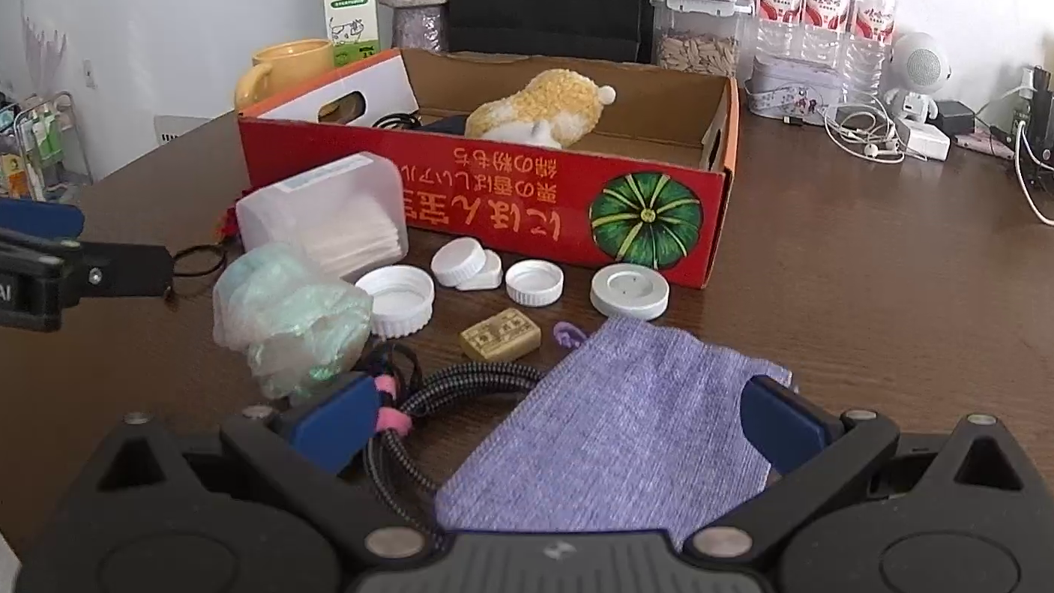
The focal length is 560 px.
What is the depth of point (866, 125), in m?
0.568
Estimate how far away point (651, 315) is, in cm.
27.3
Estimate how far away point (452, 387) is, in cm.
21.0
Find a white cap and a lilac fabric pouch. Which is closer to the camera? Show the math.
White cap: pixel (532, 283), depth ≈ 29.0 cm
Lilac fabric pouch: pixel (628, 438), depth ≈ 19.8 cm
Depths: 19.8 < 29.0
Closer to the camera: lilac fabric pouch
